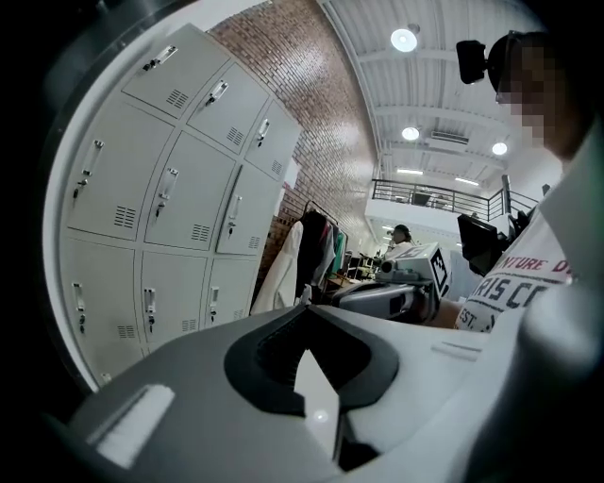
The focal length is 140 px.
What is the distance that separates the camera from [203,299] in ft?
1.85

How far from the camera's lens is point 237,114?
1.604ft

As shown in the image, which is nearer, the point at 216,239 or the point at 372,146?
the point at 216,239

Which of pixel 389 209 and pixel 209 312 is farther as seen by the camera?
pixel 389 209

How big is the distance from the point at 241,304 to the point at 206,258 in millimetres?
368

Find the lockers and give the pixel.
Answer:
(160, 217)

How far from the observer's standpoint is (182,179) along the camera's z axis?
0.41 meters

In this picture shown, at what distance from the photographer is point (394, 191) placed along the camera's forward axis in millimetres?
4657

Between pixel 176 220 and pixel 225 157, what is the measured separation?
1.072 ft

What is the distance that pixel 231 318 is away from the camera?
0.71 m

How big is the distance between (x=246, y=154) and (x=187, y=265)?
0.57 metres

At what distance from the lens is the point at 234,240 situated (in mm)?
653

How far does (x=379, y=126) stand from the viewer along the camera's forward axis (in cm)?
407.1

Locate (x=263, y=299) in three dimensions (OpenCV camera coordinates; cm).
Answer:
(-36.3, 55.9, 124.7)

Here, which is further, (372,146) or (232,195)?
(372,146)

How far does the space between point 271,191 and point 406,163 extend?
674.8 cm

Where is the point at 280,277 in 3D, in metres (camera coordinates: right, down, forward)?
(-0.201, 0.349, 1.267)

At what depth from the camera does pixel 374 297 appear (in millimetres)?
133
